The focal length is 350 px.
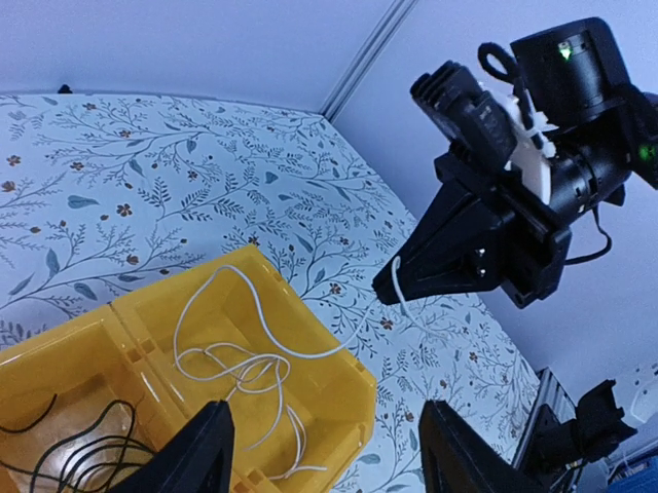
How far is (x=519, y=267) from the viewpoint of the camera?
0.184 meters

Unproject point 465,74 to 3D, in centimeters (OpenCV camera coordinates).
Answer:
(5.7, -6.8, 12.5)

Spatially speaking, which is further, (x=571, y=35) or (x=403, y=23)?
(x=403, y=23)

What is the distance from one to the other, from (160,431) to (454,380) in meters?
0.356

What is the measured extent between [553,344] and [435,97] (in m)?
0.628

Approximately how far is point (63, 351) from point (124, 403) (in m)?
0.070

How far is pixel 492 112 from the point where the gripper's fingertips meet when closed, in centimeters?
12.9

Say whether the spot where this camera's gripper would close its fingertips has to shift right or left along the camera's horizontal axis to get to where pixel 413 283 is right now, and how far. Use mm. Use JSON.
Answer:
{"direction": "right", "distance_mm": 52}

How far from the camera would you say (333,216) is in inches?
19.57

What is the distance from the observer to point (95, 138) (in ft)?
1.116

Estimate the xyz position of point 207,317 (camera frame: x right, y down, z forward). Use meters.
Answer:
(-0.099, 0.063, 0.276)

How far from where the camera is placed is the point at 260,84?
2.011ft

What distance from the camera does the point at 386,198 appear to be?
628 mm

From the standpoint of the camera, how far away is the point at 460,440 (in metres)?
0.068

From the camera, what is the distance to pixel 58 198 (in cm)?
26.6

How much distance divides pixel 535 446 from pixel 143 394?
0.495m

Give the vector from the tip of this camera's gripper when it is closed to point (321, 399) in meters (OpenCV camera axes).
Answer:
(-0.004, 0.073, 0.166)

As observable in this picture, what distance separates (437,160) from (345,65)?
0.590m

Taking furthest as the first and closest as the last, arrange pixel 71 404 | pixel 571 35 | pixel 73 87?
pixel 73 87 > pixel 71 404 > pixel 571 35

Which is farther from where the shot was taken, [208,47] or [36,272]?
[208,47]

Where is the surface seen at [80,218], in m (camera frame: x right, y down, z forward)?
(-0.226, -0.022, 0.270)

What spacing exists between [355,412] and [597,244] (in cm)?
51.8

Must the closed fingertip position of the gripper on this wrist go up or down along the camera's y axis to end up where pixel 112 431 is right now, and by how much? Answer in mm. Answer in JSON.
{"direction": "down", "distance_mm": 74}

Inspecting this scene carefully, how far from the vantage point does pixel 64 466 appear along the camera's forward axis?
13.9cm

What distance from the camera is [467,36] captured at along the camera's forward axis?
0.563 m

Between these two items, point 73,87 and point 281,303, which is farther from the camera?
point 73,87

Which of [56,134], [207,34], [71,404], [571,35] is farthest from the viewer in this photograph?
[207,34]
